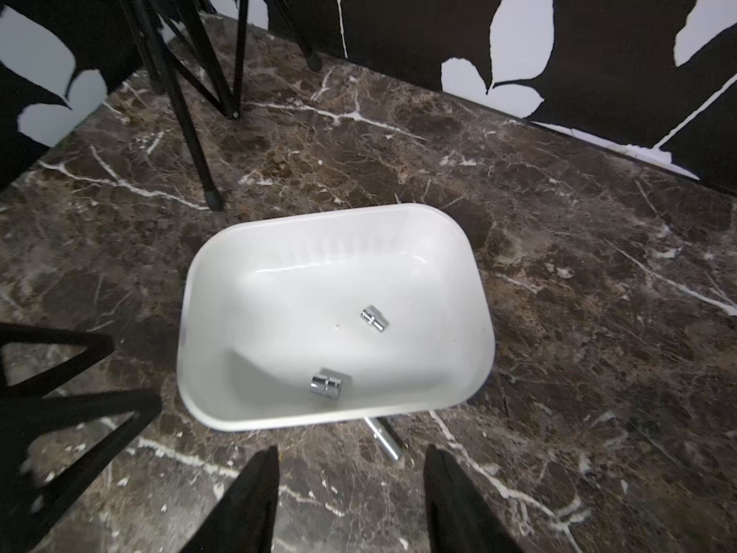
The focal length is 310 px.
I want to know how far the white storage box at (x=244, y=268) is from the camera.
It's about 0.304 m away.
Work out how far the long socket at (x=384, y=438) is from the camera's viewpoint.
It's roughly 0.265 m from the lens.
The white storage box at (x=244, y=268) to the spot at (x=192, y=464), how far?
Approximately 0.171 m.
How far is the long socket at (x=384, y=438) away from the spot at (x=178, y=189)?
Around 0.360 m, point to point.
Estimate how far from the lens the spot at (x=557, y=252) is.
About 0.341 m from the camera.
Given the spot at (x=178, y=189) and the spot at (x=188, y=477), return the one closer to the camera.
The spot at (x=188, y=477) is in front.
